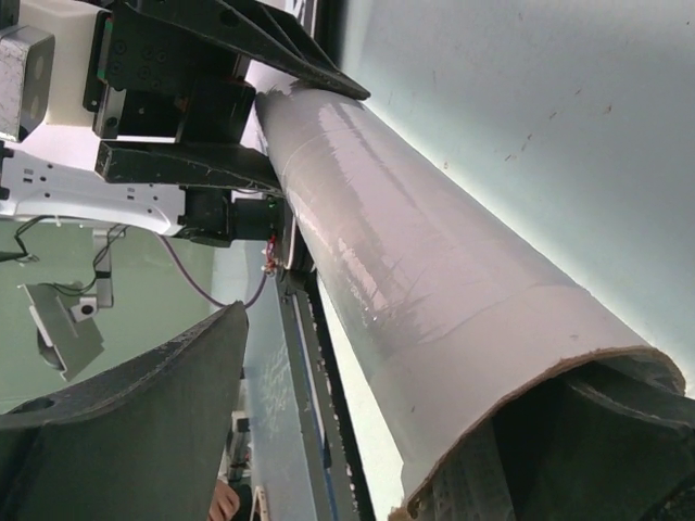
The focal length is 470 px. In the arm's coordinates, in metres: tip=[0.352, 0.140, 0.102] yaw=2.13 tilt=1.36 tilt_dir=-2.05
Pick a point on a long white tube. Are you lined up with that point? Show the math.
Long white tube: at (468, 320)
Spot straight below the gripper: (360, 313)
Gap right in the image: about 0.056 m
Gap up in the image: about -0.002 m
Image right, in the arm's axes = (cos(yaw), sin(yaw)) = (cos(2.13), sin(2.13)) = (-0.531, 0.848)
Image up, in the arm's axes = (-sin(yaw), cos(yaw)) = (-0.848, -0.531)
Move = gap right * image right + gap up * image up = 0.056 * (-0.531, 0.848) + (-0.002) * (-0.848, -0.531) = (-0.028, 0.049) m
New position = tip + move = (0.352, 0.140) + (-0.028, 0.049) = (0.324, 0.189) m
Length of the move = sqrt((-0.028)^2 + 0.049^2) = 0.056 m
Lined up (within 0.02 m)? 0.056 >= 0.02, so no
